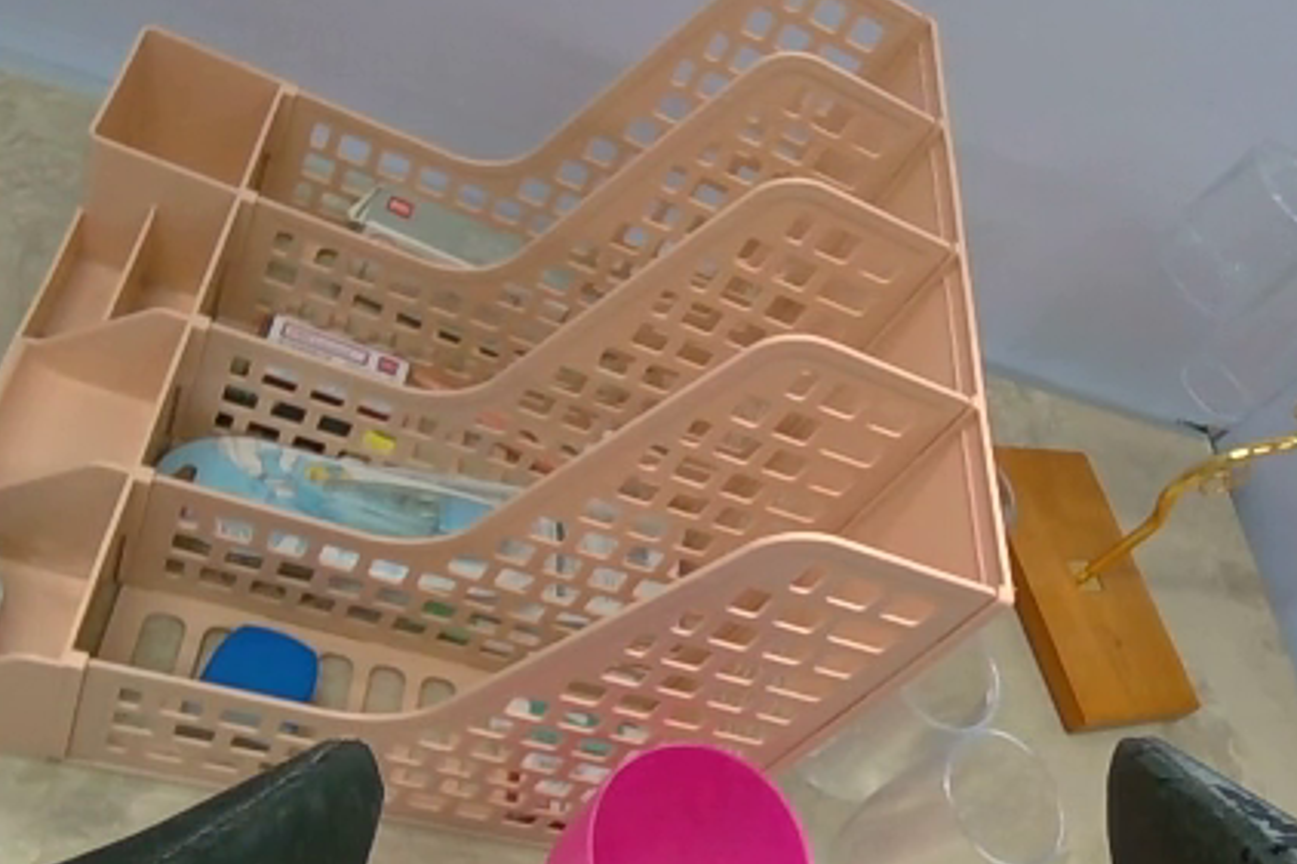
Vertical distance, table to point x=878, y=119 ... 10 in
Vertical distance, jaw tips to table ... 15 in
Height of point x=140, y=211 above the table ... 2 in
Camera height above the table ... 20 in
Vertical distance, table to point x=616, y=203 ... 7 in
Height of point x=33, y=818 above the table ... 0 in
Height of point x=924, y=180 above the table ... 10 in
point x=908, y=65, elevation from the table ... 10 in
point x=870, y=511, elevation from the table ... 8 in
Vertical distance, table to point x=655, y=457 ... 8 in
